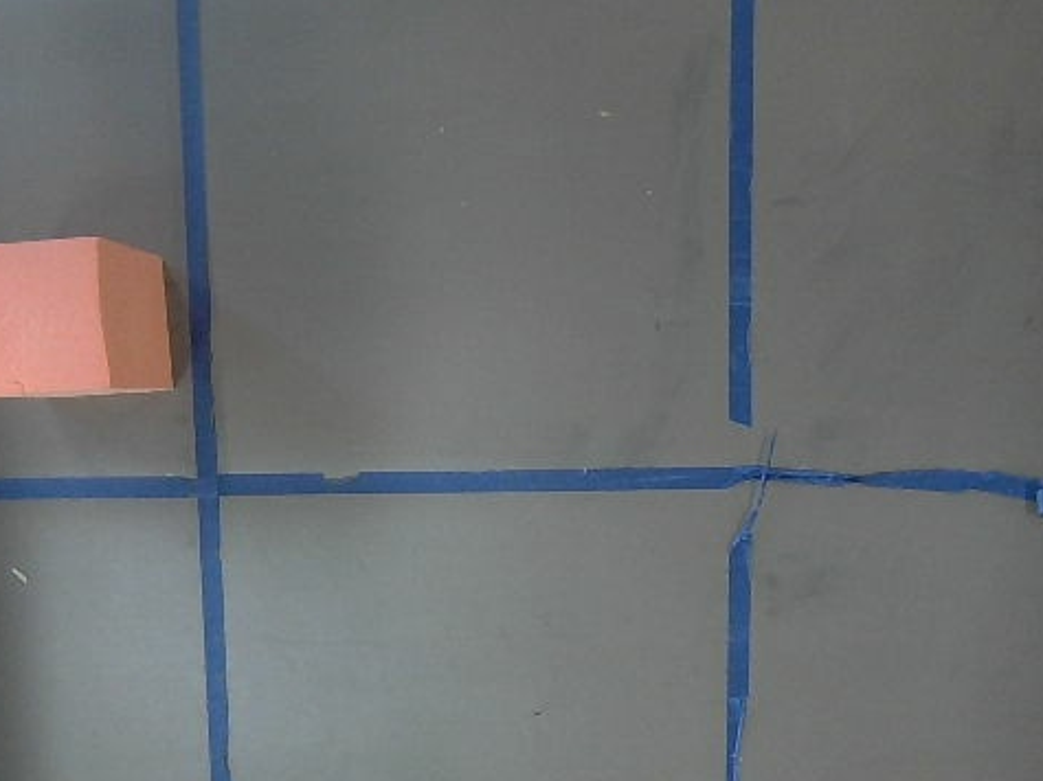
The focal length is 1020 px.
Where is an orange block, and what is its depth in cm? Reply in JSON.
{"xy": [64, 314], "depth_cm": 41.0}
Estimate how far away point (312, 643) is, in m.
0.479
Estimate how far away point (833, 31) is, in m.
0.437
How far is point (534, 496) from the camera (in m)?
0.466
